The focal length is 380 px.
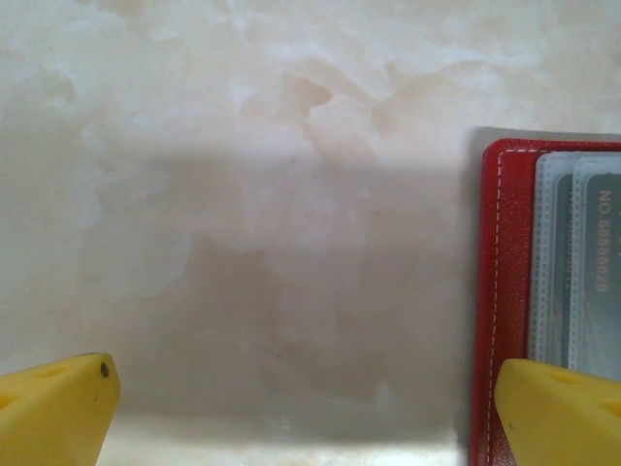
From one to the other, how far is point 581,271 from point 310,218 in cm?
7.0

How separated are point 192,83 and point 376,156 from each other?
0.175 feet

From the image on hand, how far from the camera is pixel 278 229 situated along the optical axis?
0.104 meters

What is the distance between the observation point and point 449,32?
10.2cm

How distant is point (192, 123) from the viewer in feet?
0.337

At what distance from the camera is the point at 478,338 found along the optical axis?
0.339 ft

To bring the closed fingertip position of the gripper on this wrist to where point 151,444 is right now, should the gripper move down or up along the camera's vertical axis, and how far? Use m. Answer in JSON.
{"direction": "down", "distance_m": 0.024}

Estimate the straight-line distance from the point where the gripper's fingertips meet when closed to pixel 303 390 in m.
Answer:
0.015

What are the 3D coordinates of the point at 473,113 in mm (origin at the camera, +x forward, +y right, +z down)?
(103, 46, -33)

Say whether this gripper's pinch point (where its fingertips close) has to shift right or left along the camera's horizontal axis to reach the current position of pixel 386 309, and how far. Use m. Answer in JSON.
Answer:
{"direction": "right", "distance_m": 0.022}

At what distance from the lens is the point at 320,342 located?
10.5cm

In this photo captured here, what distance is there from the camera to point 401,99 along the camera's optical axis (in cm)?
10.3

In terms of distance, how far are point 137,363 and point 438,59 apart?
11.7cm

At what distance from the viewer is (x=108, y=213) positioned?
0.104 m

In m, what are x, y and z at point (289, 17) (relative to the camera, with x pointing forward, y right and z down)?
(0.102, -0.004, -0.058)

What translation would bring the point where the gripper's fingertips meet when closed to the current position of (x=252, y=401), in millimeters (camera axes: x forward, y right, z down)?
(12, -15, 12)

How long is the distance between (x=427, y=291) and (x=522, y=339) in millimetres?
28

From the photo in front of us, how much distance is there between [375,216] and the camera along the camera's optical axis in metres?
0.104

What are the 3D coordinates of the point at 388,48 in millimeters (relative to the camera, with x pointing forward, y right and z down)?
(102, 23, -51)

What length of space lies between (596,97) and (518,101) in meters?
0.021

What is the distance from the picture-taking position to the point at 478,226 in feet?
0.341

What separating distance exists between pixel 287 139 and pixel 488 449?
4.00 inches
